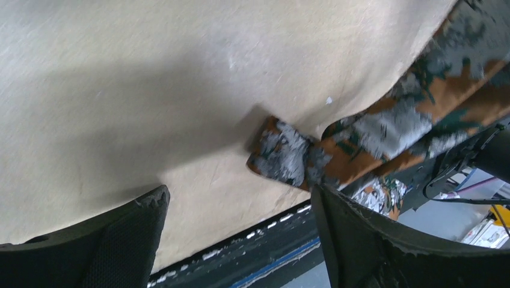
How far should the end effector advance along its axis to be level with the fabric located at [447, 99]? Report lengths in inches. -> 1.0 inches
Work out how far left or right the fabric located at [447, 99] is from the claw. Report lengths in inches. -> right by 4.1 inches
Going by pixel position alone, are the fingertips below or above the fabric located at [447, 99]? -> below
